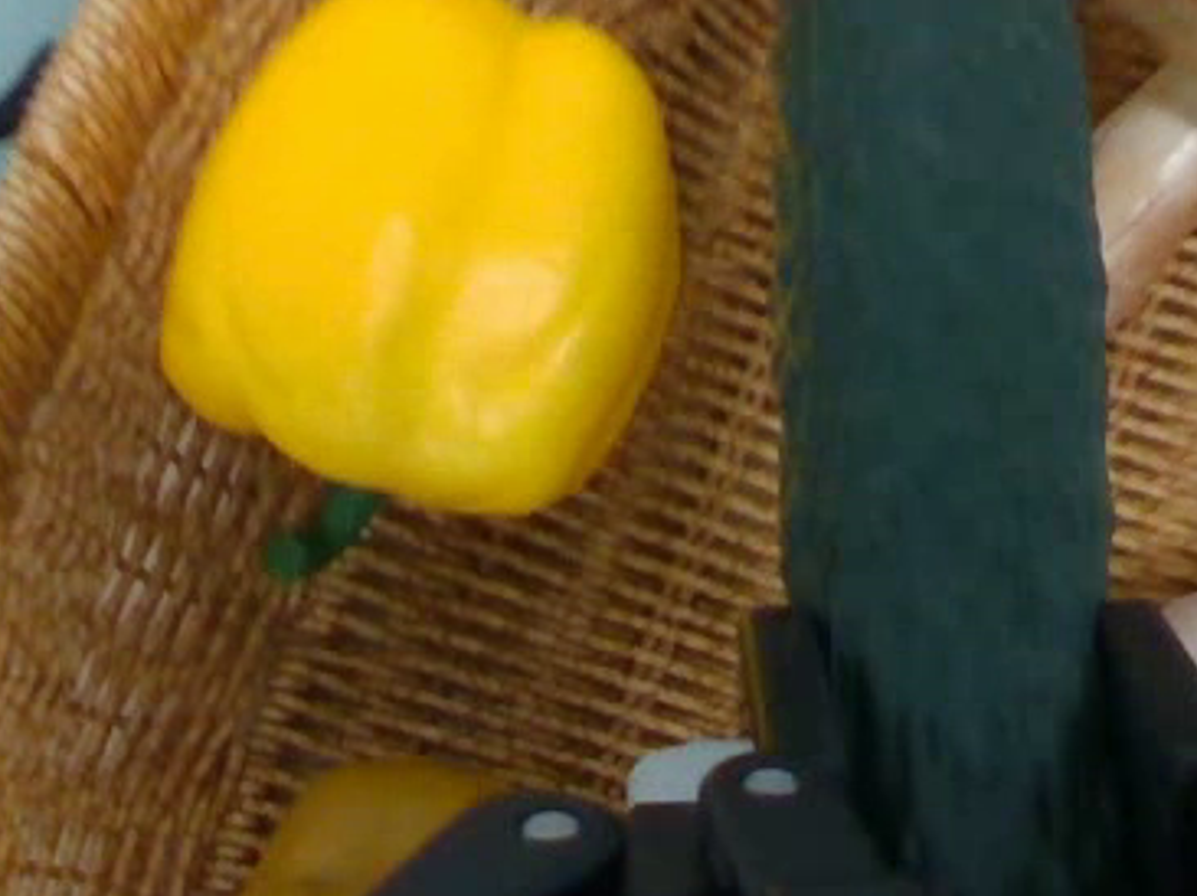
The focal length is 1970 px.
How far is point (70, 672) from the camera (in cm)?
31.9
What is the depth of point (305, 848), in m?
0.28
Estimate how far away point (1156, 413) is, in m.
0.34
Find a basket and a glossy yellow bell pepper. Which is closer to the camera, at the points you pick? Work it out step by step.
Basket: at (57, 704), depth ≈ 31.8 cm
Glossy yellow bell pepper: at (426, 250), depth ≈ 28.1 cm
Depths: 28.1 < 31.8
Closer: glossy yellow bell pepper
